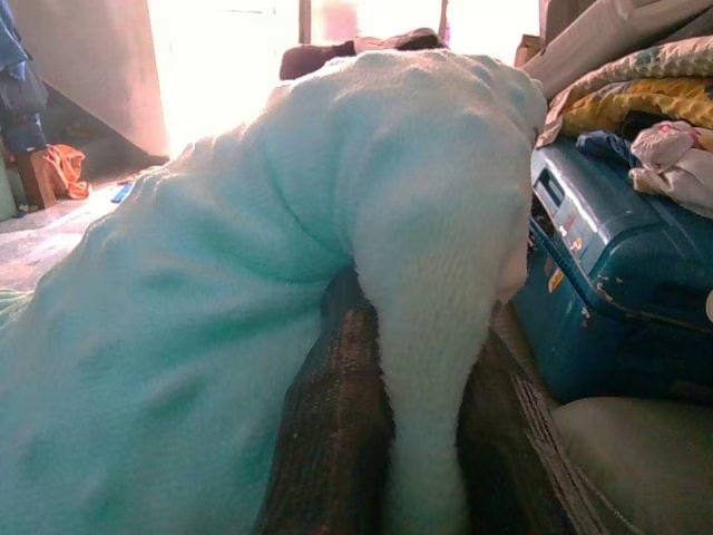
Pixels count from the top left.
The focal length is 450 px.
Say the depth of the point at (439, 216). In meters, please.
0.065 meters

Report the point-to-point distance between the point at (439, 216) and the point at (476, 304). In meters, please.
0.014 meters

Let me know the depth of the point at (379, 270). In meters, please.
0.069 meters

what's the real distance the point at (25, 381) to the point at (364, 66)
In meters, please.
0.102 meters

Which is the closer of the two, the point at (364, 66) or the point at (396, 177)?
the point at (396, 177)

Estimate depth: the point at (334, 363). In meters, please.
0.062 meters

